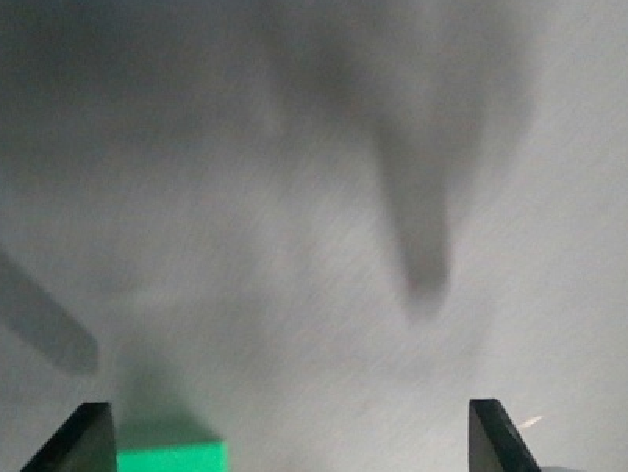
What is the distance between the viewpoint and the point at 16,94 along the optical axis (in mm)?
106

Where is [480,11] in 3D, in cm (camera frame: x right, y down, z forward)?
(2.9, -3.9, 10.4)

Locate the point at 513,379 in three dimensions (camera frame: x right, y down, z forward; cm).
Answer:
(6.0, 4.3, 18.3)

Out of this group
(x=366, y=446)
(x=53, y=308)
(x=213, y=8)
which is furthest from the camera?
(x=366, y=446)

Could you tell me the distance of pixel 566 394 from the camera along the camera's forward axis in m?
0.19

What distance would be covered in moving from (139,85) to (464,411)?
143 mm

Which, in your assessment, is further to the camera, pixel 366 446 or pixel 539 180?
pixel 366 446

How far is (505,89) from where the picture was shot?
115mm

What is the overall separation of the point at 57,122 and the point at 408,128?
6.6cm

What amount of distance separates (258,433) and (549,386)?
9.1 centimetres

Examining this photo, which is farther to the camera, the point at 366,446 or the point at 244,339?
the point at 366,446

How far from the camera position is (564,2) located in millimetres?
104

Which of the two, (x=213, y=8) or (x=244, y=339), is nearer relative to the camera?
(x=213, y=8)

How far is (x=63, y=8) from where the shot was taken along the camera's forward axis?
3.81 inches

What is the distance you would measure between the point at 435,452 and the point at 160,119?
0.15 meters

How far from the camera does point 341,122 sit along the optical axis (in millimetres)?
116

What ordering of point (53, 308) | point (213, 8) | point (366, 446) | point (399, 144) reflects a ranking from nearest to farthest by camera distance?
1. point (213, 8)
2. point (399, 144)
3. point (53, 308)
4. point (366, 446)

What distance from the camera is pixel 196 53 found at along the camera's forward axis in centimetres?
10.4

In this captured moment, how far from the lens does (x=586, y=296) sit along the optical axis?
6.31 inches

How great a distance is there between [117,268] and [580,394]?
14.8 centimetres

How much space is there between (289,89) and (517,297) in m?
0.09

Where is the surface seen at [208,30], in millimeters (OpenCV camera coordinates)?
(-18, -35, 102)

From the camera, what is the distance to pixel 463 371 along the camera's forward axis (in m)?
0.18
